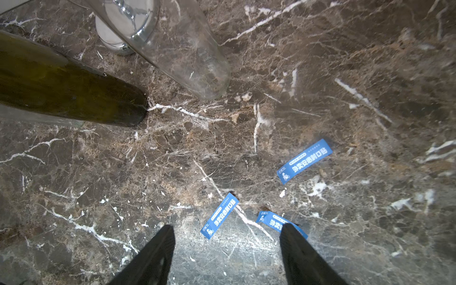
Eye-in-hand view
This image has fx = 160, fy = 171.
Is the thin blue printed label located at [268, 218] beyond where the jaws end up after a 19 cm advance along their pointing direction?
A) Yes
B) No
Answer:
B
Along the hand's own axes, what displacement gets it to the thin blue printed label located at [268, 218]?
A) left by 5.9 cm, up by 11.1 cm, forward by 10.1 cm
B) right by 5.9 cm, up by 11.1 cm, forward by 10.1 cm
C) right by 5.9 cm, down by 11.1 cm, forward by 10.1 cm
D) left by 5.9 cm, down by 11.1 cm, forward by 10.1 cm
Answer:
C
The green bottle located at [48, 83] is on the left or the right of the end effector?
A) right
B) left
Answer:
B
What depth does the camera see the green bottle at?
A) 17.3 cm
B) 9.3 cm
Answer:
A
